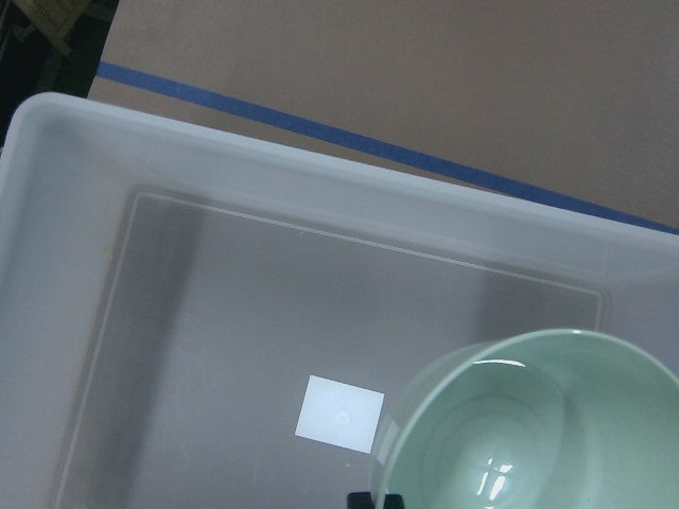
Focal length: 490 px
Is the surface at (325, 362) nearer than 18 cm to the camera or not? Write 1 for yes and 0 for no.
0

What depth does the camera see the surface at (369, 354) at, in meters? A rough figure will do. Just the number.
0.29

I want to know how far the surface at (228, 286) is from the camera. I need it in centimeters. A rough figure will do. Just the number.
29

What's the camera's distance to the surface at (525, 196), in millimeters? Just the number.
312

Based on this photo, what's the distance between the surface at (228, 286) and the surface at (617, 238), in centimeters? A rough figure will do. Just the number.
20

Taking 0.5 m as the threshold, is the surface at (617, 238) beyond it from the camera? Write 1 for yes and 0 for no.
0

